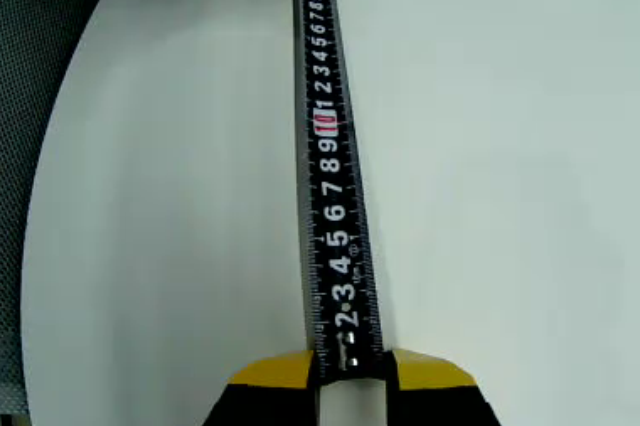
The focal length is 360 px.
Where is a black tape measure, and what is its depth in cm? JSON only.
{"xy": [337, 255], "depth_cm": 12.7}
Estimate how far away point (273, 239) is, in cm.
14.3
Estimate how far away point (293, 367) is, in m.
0.09
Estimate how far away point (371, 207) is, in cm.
14.6
